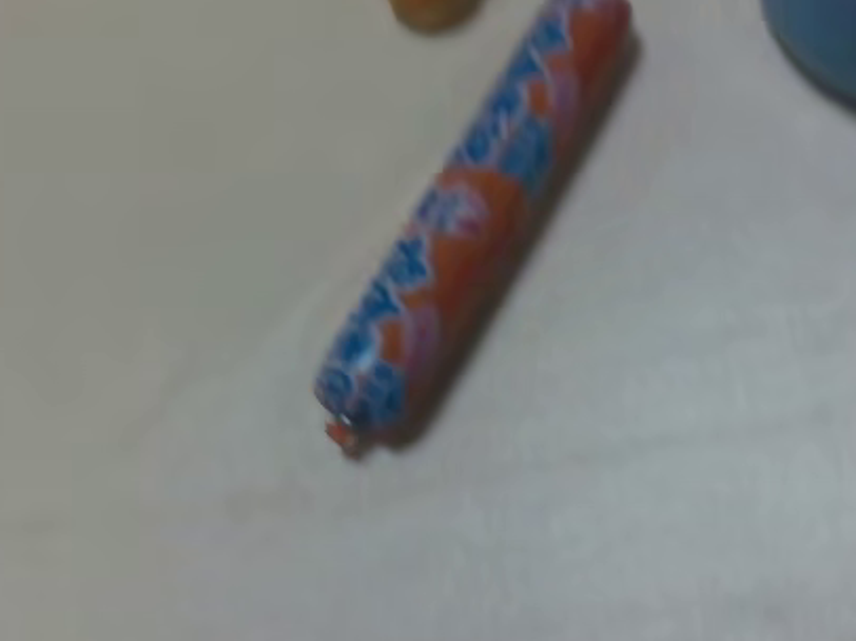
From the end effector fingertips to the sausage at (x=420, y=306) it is 23 centimetres.
